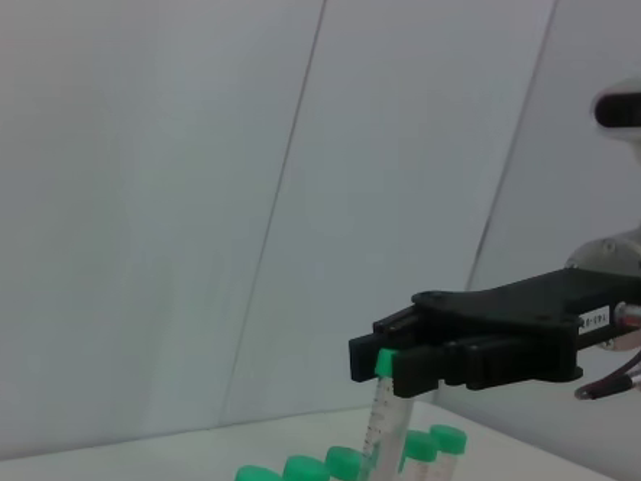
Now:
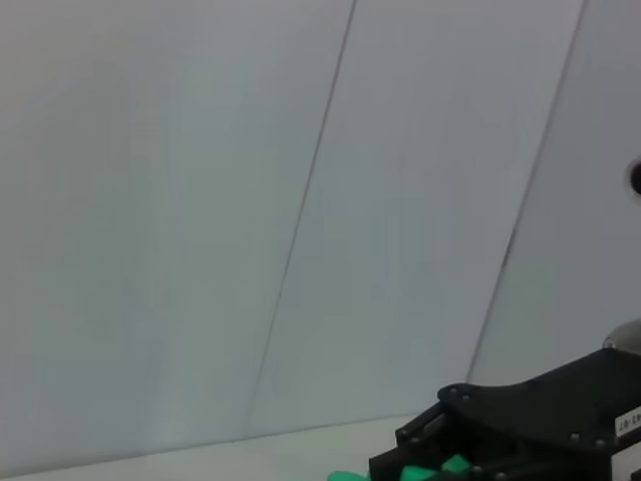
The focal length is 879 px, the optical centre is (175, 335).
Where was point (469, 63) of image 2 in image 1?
[441, 57]
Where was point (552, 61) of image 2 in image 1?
[524, 55]
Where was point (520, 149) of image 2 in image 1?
[492, 142]
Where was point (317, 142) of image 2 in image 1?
[290, 136]
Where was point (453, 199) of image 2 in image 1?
[426, 190]
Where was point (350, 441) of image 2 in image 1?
[324, 426]
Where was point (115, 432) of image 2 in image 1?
[92, 418]
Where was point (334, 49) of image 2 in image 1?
[307, 45]
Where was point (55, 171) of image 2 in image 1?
[31, 165]
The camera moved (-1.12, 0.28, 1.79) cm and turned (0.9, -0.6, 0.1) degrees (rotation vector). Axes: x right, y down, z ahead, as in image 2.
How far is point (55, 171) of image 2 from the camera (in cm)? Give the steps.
Match in image 1: (31, 165)
Lens distortion: small
Without the rotation = (31, 165) rotated by (-0.9, 0.6, -0.1) degrees = (41, 180)
Shift in x = 41 - 55 = -14 px
Pixels from centre = 41 - 175 = -134 px
Depth = (focal length × move right - pixels from centre × move ahead) / shift = (879 × (-1.12) - (-134) × 1.79) / (-14) = (-984.48 - (-239.86)) / (-14) = -744.62 / (-14) = 53.2 cm
